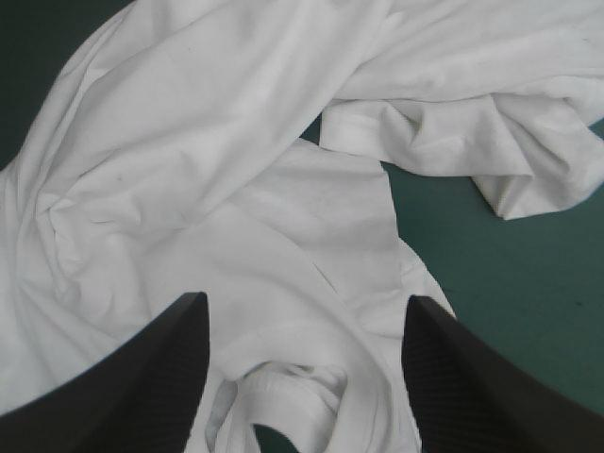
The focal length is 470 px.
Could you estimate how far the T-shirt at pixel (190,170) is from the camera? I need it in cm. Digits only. 25.2
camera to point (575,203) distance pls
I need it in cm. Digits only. 23.2
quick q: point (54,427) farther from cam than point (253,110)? No.
